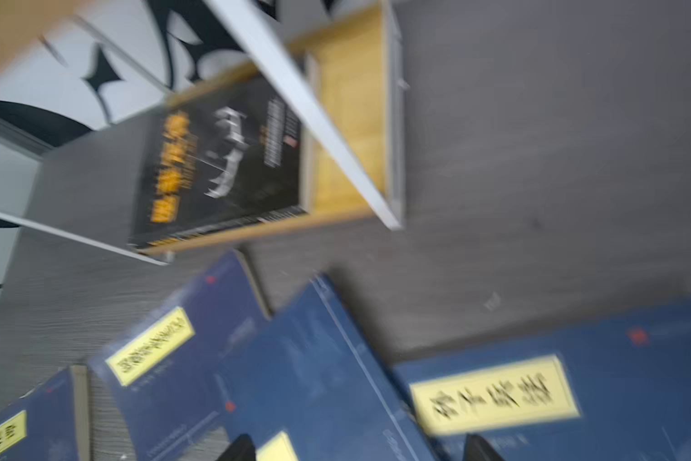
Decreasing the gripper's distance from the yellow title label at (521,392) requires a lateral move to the right.
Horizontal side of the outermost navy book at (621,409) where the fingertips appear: left
